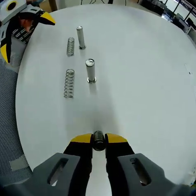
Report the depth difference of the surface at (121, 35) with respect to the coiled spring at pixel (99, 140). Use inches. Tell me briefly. 3.4 inches more distance.
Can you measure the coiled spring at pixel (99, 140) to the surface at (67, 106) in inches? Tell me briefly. I get 3.1 inches.
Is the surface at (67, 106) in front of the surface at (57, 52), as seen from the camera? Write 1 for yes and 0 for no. 1
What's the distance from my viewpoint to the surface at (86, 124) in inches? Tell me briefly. Roughly 5.5 inches from the viewpoint.
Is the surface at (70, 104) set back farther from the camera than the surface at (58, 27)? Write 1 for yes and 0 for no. 0
